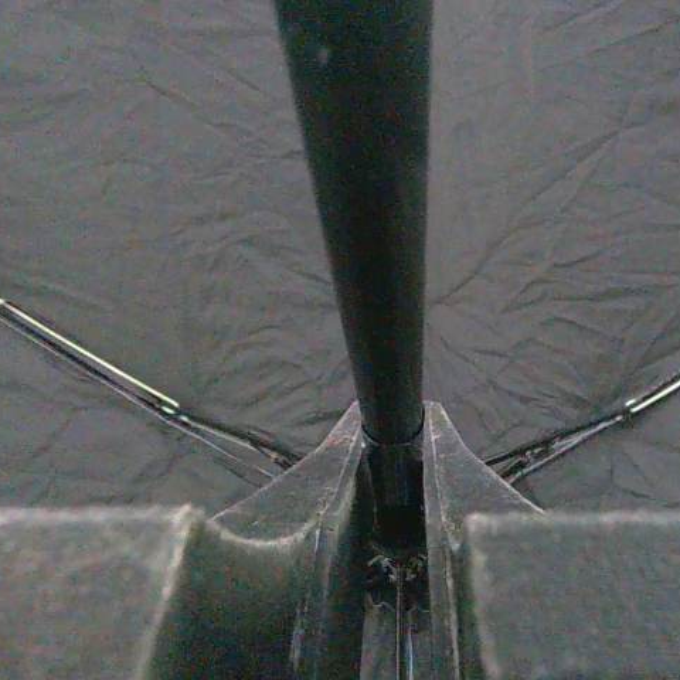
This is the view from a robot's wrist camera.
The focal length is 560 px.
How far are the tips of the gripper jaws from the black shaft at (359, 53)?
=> My estimate: 11.0 centimetres.
